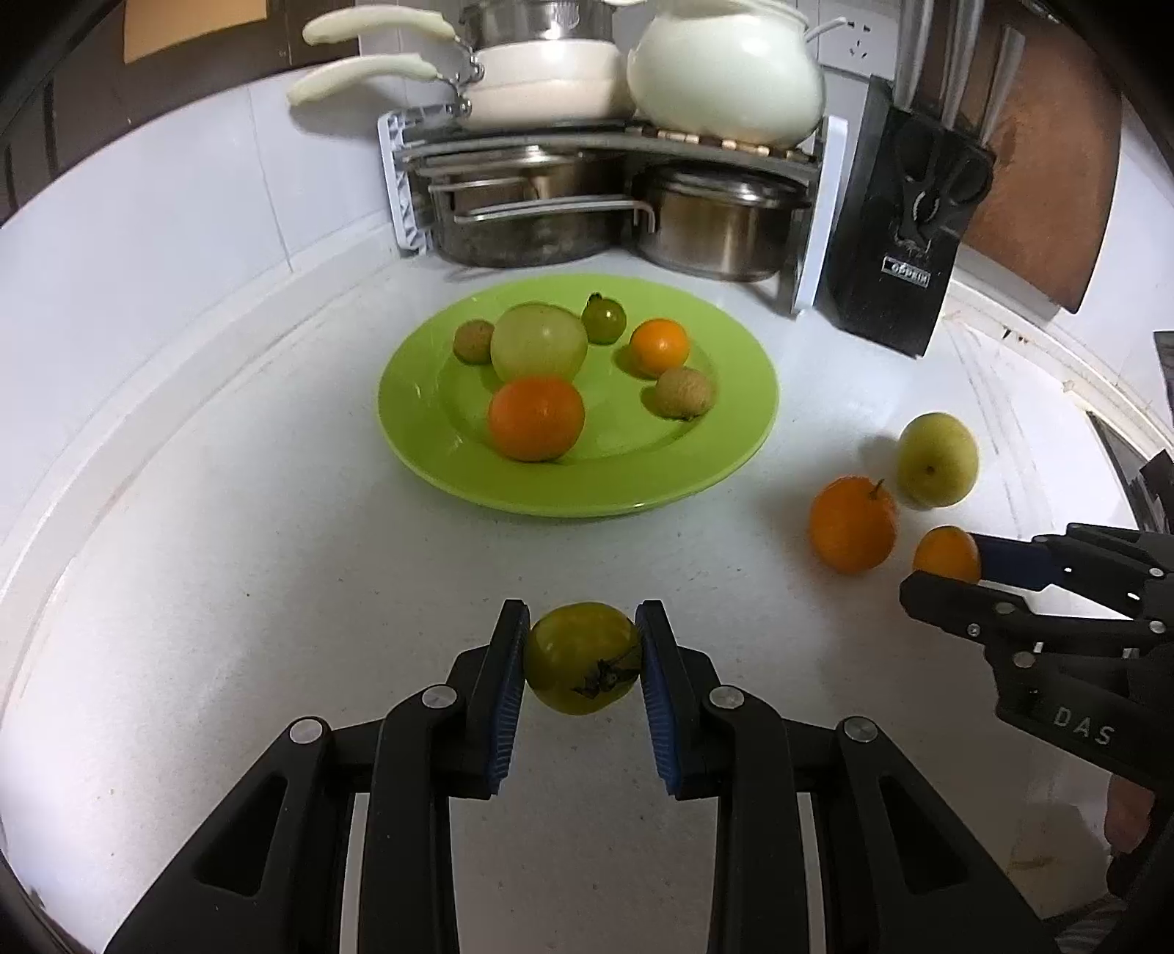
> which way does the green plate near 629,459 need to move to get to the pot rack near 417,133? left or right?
left
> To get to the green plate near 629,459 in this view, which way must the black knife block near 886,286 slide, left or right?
left
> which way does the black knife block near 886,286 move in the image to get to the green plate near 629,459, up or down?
down
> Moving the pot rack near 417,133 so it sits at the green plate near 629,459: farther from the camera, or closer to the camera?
closer
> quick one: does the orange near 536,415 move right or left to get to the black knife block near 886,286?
right
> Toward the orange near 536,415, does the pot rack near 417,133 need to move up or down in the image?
down
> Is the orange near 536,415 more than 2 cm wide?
yes
